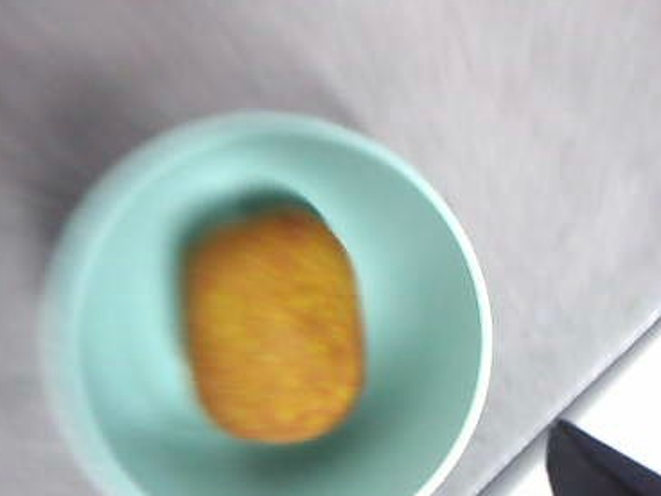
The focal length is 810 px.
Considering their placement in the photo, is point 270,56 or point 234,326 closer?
point 234,326

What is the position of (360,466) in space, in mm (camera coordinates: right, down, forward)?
(9, 65, 243)

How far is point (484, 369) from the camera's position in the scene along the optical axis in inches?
9.20

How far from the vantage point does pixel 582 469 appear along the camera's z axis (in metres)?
0.11

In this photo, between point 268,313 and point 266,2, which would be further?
point 266,2

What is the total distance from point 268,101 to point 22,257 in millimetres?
96

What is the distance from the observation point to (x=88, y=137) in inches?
10.27

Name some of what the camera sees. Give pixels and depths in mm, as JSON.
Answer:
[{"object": "yellow-brown fruit", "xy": [273, 324], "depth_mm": 229}]

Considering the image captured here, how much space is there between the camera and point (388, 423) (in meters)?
0.25

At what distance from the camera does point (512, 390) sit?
284mm

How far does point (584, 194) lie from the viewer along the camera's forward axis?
0.29 m

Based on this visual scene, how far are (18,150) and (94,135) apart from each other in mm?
25

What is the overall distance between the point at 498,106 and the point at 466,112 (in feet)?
0.04

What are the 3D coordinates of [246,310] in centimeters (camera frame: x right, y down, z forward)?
(-2.3, 1.7, 22.8)

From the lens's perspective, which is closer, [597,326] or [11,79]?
[11,79]

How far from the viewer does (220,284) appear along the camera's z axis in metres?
0.23

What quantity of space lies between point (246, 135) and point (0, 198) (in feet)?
0.30

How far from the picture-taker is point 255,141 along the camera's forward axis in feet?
0.75
